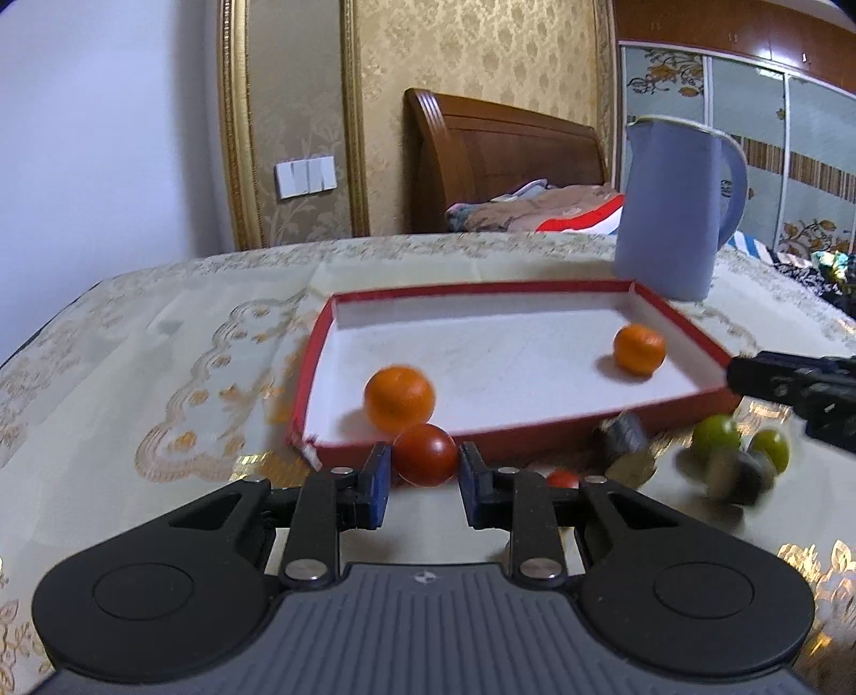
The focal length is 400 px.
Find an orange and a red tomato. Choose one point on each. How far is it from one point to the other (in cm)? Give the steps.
Orange: at (399, 399), depth ≈ 22.9 cm
Red tomato: at (423, 449), depth ≈ 14.2 cm
Offset in the image plane ≈ 1.6 cm
Depth offset = 22.9 - 14.2 = 8.7 cm
Total distance = √(offset in the image plane² + depth offset²) = √(1.6² + 8.7²) = 8.8 cm
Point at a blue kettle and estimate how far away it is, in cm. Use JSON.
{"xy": [673, 232], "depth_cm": 41.1}
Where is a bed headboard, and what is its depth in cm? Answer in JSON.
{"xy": [480, 151], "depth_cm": 132.4}
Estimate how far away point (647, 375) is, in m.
0.292
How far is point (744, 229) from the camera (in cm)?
246.1
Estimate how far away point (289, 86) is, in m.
0.777
